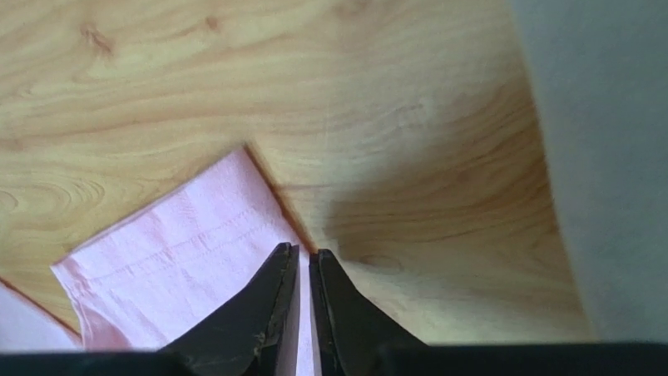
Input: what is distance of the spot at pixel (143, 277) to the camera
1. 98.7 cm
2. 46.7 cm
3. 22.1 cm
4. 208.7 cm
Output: 3
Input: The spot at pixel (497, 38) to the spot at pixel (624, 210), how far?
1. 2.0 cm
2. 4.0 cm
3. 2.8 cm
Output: 2
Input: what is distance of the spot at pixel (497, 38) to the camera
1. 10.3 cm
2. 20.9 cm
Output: 1
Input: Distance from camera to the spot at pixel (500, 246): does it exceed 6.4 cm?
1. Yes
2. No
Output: 1
